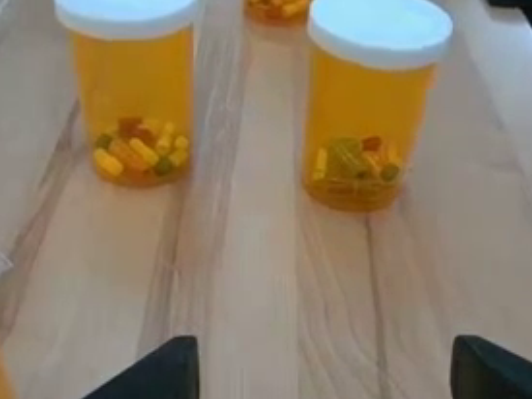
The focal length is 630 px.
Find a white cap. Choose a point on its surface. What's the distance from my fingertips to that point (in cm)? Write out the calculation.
Where the fingertips would meet: at (330, 367), depth ≈ 11.0 cm
White cap: at (380, 28), depth ≈ 18.9 cm
Ahead = object depth - fingertip depth = 18.9 - 11.0 = 7.9 cm
Right of the fingertips ≈ 2.2 cm
Down from the fingertips ≈ -8.8 cm
Distance = sqrt(ahead^2 + right^2 + down^2) = sqrt(7.9^2 + 2.2^2 + (-8.8)^2) = 12.0 cm
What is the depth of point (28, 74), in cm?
28.0
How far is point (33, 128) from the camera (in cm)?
25.1
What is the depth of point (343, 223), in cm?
22.2
